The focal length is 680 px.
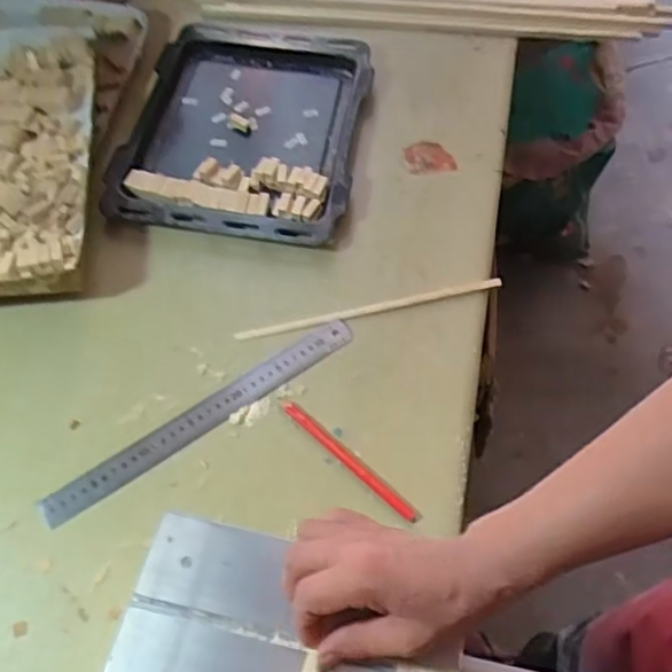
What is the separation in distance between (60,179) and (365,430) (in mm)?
433

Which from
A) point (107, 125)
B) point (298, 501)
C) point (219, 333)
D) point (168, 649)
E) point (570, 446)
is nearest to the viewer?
point (168, 649)

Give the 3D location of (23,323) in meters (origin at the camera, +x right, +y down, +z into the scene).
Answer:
(-0.318, -0.012, 0.691)

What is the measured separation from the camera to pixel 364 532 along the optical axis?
1.478ft

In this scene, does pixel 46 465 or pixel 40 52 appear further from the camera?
pixel 40 52

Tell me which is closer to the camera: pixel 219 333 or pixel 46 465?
pixel 46 465

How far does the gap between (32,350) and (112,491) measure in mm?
175

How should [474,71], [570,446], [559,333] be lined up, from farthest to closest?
[559,333], [570,446], [474,71]

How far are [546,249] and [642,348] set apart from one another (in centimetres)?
32.9

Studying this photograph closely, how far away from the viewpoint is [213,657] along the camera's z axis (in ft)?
1.482

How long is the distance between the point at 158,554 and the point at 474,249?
474mm

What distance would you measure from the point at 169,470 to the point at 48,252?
10.18 inches

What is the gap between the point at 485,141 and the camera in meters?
0.862

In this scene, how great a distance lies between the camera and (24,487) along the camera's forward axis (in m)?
0.608

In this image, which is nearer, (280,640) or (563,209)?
(280,640)

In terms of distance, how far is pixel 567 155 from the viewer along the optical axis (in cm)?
115.8

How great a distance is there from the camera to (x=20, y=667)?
0.530m

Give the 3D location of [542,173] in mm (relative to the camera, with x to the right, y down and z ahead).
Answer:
(364, -285, 1194)

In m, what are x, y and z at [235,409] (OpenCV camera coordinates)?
(-0.096, 0.071, 0.651)

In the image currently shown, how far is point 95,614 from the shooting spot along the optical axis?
0.553 metres

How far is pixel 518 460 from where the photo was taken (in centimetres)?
140.9

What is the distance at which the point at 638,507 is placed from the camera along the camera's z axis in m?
0.380

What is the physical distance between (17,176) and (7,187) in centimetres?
2.5
